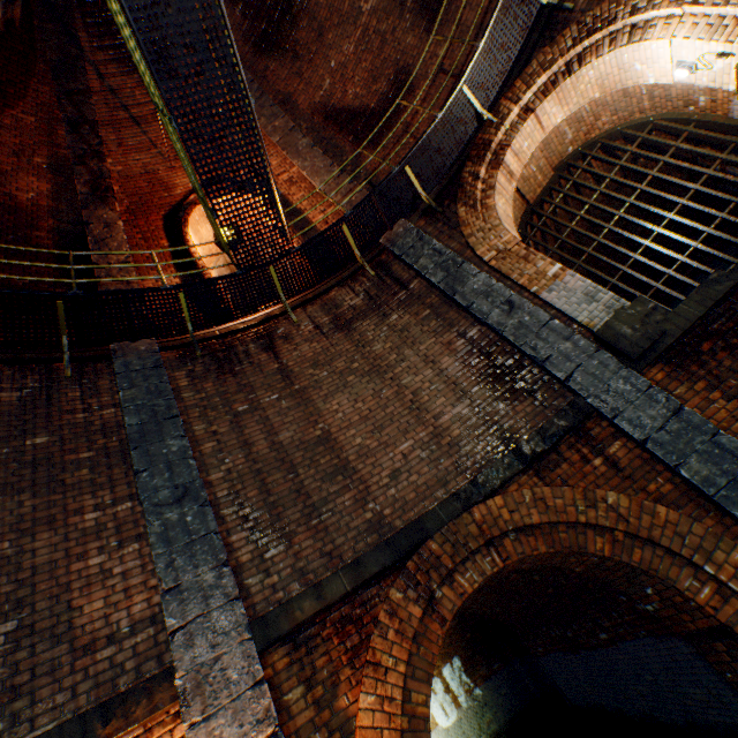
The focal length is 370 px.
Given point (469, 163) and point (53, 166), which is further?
point (53, 166)

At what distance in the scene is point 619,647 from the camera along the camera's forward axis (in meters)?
6.95

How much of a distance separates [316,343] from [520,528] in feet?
14.5

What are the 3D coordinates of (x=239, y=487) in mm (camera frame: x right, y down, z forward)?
(-1719, 1567, 4891)

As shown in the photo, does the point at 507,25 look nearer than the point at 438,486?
No

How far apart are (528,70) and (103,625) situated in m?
9.98

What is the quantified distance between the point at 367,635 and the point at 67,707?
102 inches

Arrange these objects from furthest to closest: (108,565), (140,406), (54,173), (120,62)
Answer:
(120,62) → (54,173) → (140,406) → (108,565)

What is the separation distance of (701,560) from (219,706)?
15.7ft

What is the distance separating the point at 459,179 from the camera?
24.6 feet

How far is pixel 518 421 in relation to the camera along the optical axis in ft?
17.0

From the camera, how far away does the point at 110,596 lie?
368 centimetres

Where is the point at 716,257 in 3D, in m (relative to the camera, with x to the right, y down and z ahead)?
(6.46, -2.07, 6.86)

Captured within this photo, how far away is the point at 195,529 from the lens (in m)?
4.20

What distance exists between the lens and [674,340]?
4.73 m

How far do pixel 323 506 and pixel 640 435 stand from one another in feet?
13.1

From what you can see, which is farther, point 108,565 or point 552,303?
point 552,303

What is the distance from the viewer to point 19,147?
24.9ft

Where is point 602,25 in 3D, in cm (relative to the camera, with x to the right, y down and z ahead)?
(365, -536, 577)

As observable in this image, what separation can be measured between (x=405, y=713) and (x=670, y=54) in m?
9.14

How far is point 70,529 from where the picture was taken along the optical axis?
4023 millimetres

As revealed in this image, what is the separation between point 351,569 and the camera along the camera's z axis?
419cm

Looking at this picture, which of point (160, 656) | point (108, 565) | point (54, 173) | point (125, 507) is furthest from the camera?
point (54, 173)
